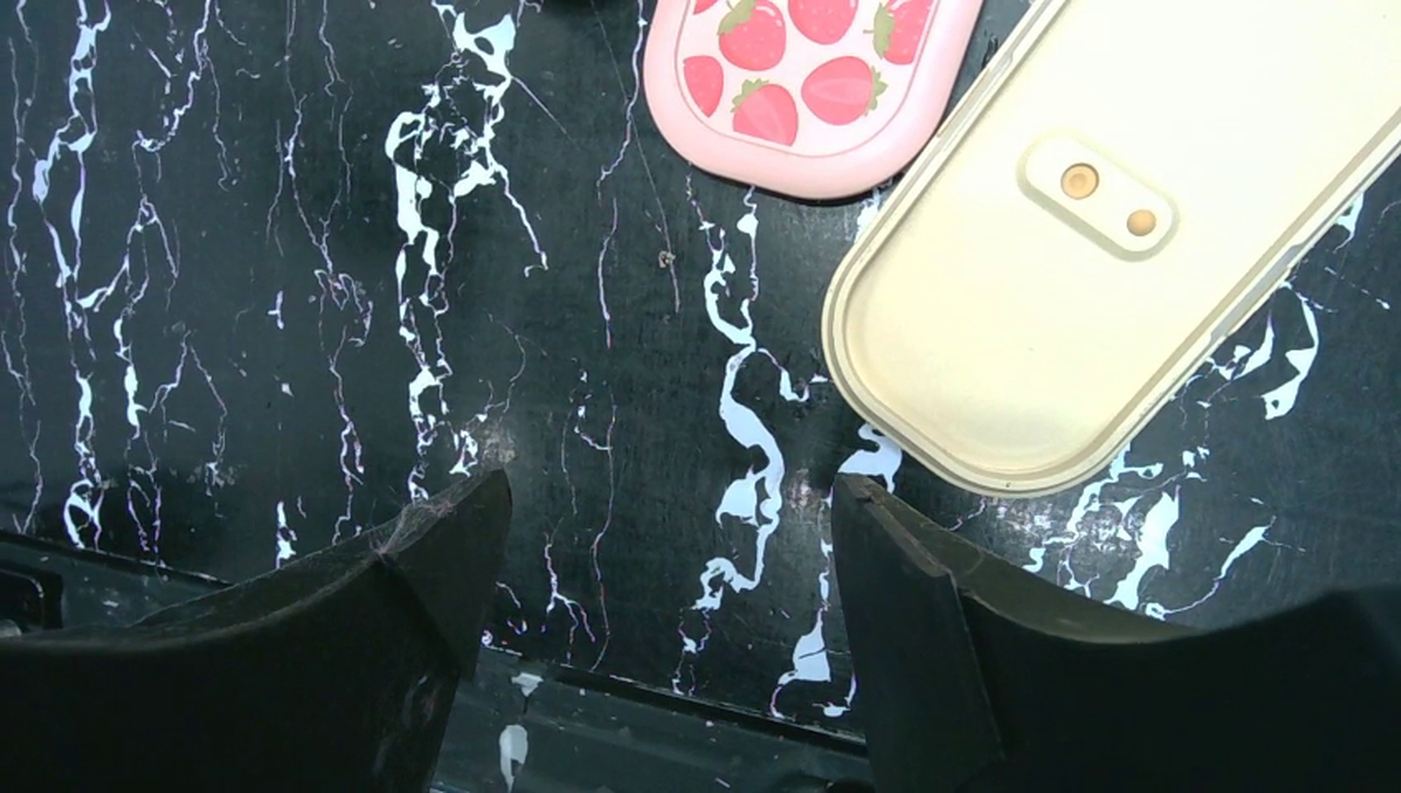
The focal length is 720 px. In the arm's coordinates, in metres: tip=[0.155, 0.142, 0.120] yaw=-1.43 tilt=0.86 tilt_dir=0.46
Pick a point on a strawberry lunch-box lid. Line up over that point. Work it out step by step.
Strawberry lunch-box lid: at (800, 86)
Going straight down, the gripper lands at: (780, 434)
Gap right in the picture ≈ 0.009 m
Gap up in the picture ≈ 0.114 m
Picture right, in the arm's axes = (cos(yaw), sin(yaw)) = (cos(-1.43), sin(-1.43)) = (0.140, -0.990)
Picture up, in the arm's axes = (-sin(yaw), cos(yaw)) = (0.990, 0.140)
Move = gap right * picture right + gap up * picture up = 0.009 * (0.140, -0.990) + 0.114 * (0.990, 0.140) = (0.114, 0.007) m
Goal = tip + move = (0.155, 0.142) + (0.114, 0.007) = (0.269, 0.149) m
Length of the move = sqrt(0.114^2 + 0.007^2) = 0.114 m
Lined up before moving (within 0.02 m)? 0.114 >= 0.02, so no
